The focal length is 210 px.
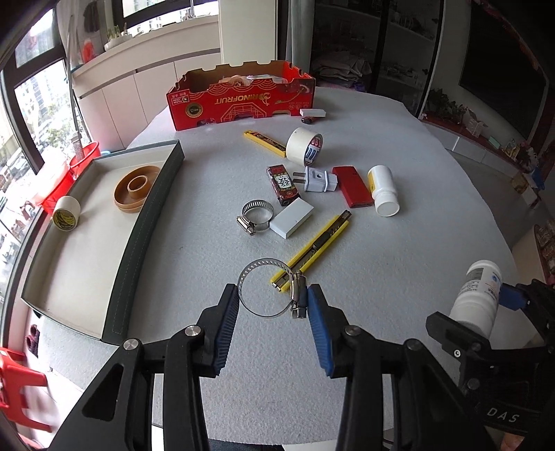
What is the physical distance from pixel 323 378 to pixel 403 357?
109 mm

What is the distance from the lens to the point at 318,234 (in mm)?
215

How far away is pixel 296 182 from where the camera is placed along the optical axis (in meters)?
0.257

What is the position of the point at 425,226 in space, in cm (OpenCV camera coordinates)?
(20.5, -1.5, 23.2)

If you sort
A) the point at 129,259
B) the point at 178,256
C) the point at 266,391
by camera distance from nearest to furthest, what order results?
the point at 266,391 → the point at 129,259 → the point at 178,256

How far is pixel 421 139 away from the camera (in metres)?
0.380

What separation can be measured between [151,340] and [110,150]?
1747 mm

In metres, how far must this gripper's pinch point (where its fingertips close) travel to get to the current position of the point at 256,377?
0.080

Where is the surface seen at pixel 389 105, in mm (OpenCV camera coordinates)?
(352, -395, 482)

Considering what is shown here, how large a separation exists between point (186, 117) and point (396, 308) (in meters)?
0.455

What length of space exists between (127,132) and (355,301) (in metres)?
1.644

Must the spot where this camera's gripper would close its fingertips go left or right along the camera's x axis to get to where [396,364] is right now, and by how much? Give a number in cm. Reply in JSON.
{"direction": "right", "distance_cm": 4.8}

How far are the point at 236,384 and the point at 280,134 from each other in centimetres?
36.4

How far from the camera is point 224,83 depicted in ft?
1.007

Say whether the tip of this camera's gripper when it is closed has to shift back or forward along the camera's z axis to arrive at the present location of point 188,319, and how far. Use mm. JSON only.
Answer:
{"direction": "forward", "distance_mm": 40}

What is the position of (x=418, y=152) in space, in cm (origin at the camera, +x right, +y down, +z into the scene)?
(30.4, -17.6, 34.1)

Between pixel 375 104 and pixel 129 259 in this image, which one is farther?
pixel 375 104

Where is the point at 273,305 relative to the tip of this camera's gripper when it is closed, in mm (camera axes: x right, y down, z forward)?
(1, 25, 50)

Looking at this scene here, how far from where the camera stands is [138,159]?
0.294 meters

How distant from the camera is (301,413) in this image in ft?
0.412

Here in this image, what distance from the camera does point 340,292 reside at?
187mm

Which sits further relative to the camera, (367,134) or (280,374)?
(367,134)

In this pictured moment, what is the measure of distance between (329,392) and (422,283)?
0.491ft

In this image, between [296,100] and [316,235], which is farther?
[296,100]

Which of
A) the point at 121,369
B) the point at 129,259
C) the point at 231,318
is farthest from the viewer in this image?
the point at 129,259

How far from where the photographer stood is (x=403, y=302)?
0.177 meters

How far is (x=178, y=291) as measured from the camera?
18.6cm
